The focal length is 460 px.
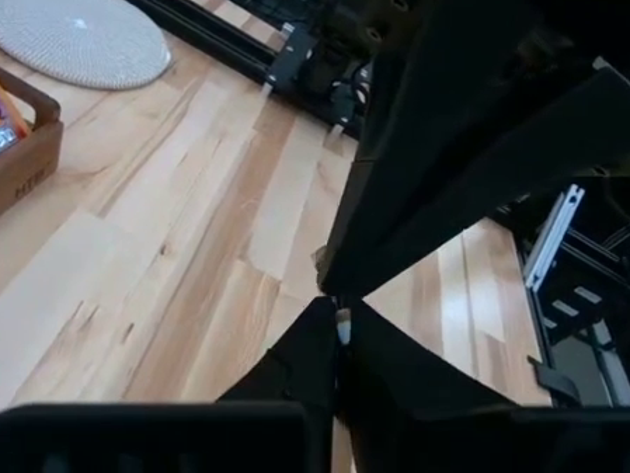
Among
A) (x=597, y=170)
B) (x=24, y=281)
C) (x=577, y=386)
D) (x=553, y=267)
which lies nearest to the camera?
(x=597, y=170)

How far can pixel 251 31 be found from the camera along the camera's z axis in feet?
2.248

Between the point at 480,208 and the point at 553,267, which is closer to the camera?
the point at 480,208

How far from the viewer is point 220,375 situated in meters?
0.320

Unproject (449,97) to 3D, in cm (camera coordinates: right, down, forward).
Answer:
(2.9, -3.0, 10.0)

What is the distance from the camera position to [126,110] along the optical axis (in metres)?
0.443

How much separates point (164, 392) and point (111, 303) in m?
0.073

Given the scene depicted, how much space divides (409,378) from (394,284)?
1.376ft

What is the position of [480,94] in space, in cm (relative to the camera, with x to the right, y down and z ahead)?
(3.7, -3.2, 10.3)

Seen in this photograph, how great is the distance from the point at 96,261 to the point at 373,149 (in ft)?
0.912

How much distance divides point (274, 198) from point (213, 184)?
0.065m

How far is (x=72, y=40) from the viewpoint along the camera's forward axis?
459 mm

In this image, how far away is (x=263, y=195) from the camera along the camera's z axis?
464 millimetres

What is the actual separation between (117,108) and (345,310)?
16.60 inches

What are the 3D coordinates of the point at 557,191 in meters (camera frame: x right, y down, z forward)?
(0.336, -0.062, 0.643)

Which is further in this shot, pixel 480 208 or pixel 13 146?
pixel 13 146

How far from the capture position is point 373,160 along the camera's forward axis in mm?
108

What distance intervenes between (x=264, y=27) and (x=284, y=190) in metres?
0.371

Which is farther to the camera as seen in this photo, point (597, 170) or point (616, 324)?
point (616, 324)

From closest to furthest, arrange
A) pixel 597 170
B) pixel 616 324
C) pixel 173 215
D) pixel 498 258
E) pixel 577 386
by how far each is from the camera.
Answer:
pixel 597 170 → pixel 173 215 → pixel 577 386 → pixel 498 258 → pixel 616 324

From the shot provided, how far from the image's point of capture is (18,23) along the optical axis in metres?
0.434

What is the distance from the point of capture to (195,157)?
451 mm

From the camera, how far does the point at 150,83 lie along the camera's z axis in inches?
19.23
